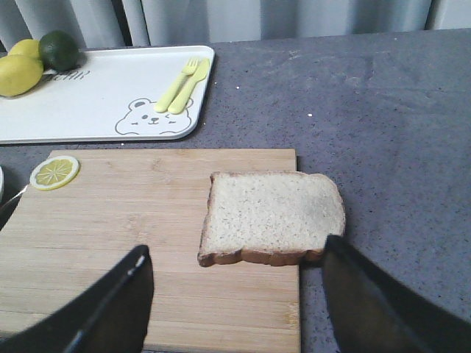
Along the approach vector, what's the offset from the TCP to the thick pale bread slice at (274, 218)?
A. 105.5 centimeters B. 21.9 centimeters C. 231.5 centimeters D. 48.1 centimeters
B
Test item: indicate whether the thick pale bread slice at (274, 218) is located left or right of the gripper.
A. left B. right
B
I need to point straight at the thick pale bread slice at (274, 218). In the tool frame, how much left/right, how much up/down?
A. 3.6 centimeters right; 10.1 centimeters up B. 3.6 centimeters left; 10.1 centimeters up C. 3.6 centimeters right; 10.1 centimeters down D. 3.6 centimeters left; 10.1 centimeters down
C
